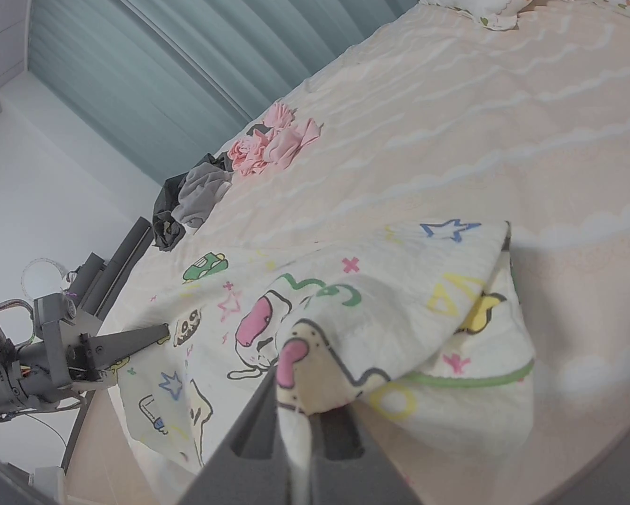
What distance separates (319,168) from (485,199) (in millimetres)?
240

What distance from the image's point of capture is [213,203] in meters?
0.64

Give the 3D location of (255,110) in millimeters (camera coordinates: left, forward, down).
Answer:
(414, 1549, -1014)

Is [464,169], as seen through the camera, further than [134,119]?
No

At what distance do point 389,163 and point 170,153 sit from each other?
2.48 metres

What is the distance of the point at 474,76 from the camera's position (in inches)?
9.04

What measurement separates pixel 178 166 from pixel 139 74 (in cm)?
97.9

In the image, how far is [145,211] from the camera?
2.35 m

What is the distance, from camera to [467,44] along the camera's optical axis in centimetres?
27.8

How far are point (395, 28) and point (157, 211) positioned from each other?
3.312 feet

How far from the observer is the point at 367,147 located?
0.960 feet

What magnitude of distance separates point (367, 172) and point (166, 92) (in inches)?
81.90

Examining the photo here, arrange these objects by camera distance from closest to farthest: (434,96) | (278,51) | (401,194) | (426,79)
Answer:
1. (401,194)
2. (434,96)
3. (426,79)
4. (278,51)

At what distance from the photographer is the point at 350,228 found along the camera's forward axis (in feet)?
0.75

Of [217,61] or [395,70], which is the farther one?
[217,61]

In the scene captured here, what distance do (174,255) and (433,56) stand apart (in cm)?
75.2

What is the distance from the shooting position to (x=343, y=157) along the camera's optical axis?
1.042 feet

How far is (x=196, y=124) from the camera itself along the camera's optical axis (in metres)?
1.71

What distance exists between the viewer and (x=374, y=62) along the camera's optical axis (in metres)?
0.47

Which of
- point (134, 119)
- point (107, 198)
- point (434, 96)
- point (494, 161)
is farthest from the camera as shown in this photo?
point (107, 198)

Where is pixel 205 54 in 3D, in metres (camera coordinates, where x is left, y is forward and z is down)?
(0.707, 1.222, -1.310)

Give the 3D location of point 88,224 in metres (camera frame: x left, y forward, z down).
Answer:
(2.392, 1.931, -0.267)
